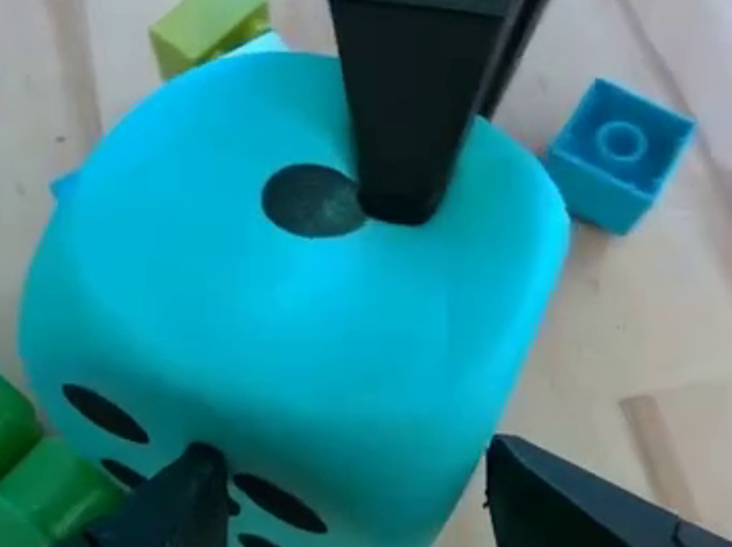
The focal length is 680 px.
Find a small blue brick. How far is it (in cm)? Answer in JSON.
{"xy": [625, 137], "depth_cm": 19.2}
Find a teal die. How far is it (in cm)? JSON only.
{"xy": [260, 324], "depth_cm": 9.5}
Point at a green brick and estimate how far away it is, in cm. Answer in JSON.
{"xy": [204, 42], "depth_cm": 19.2}
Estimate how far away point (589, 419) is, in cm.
18.9
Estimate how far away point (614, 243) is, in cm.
21.0
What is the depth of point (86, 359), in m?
0.10
